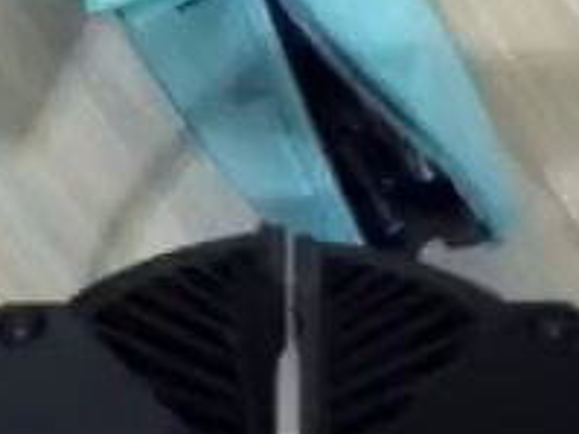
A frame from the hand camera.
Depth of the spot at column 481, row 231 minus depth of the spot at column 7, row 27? I'd say -6.0 centimeters.
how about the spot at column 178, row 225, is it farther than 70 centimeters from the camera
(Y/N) N
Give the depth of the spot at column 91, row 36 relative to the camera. It's roughly 38.6 centimeters from the lens.
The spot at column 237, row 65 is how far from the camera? 30.9 centimeters from the camera.
